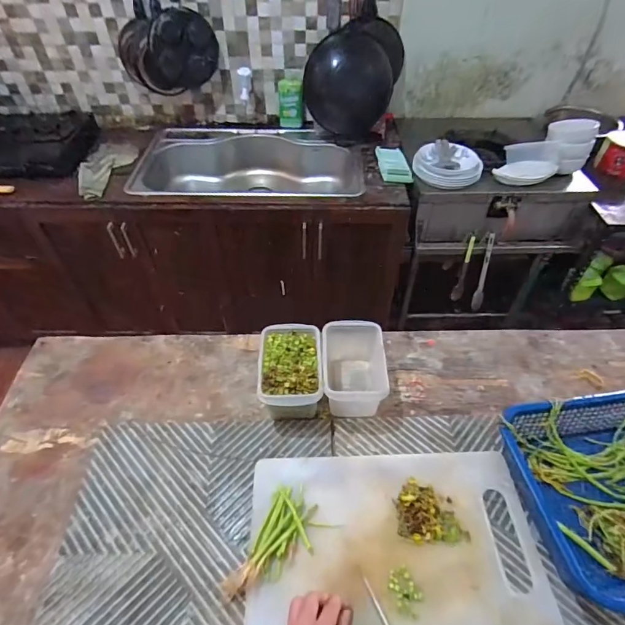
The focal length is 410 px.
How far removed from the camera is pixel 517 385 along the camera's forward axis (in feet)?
2.52

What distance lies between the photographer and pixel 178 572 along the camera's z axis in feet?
1.82

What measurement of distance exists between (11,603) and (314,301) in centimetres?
117.4

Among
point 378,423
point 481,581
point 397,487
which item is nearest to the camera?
point 481,581

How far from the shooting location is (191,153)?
1645mm

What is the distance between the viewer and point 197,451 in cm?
67.3

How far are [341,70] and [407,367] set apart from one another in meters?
1.20

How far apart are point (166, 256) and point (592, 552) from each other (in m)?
1.49

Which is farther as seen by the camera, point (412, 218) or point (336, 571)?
point (412, 218)

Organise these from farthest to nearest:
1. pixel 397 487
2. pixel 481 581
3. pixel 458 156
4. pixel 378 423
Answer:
pixel 458 156 → pixel 378 423 → pixel 397 487 → pixel 481 581

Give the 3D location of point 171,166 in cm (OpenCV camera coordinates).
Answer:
(-56.6, -58.8, 163.2)

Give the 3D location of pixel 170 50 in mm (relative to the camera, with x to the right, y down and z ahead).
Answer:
(-515, -955, 1479)

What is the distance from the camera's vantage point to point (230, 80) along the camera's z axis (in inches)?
62.81

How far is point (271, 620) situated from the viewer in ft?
1.69

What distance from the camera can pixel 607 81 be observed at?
150.2 centimetres

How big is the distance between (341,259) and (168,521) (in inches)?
40.79

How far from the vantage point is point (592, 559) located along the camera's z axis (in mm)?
555

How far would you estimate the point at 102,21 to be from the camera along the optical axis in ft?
4.79

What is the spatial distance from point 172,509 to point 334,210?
1.01m

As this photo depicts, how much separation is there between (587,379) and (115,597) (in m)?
0.85

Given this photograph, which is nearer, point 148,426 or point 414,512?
point 414,512

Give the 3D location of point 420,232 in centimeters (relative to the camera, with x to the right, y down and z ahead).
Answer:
(37.9, -28.0, 142.9)

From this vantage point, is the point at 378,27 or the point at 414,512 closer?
the point at 414,512
